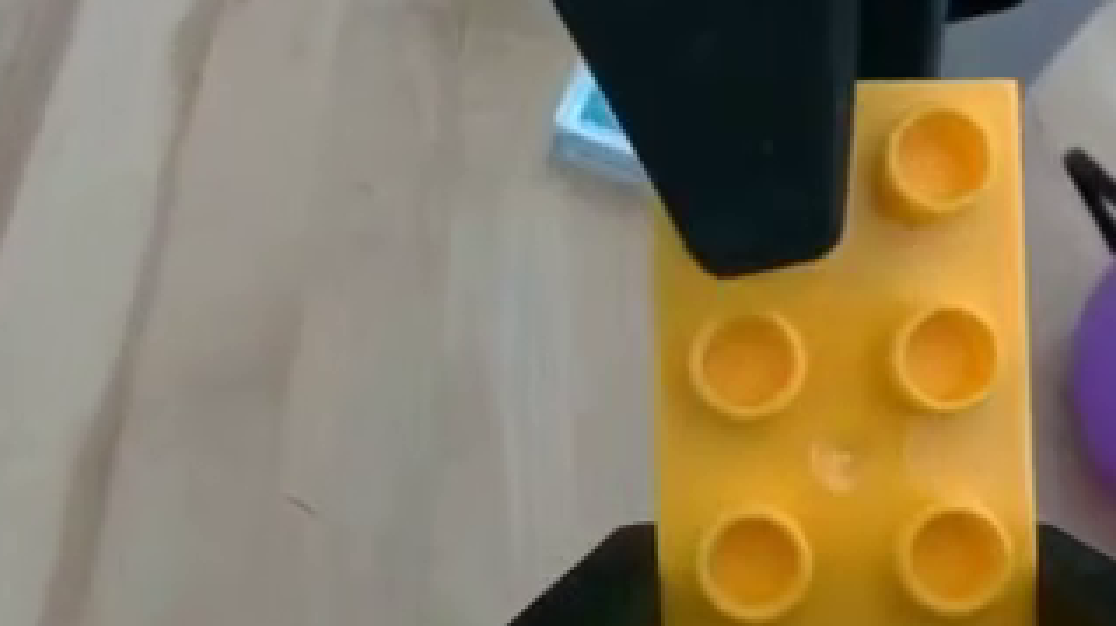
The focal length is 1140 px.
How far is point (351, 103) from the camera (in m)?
0.44
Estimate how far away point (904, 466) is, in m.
0.10
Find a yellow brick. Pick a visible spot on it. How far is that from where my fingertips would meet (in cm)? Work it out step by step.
Where the fingertips would meet: pixel (832, 573), depth ~ 10.9 cm
Yellow brick: pixel (844, 487), depth ~ 9.6 cm
Ahead = object depth - fingertip depth = 9.6 - 10.9 = -1.3 cm
Right of the fingertips ~ 0.0 cm
Down from the fingertips ~ -0.9 cm
Total distance = sqrt(ahead**2 + right**2 + down**2) = sqrt((-1.3)**2 + 0.0**2 + (-0.9)**2) = 1.6 cm
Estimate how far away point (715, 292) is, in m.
0.10
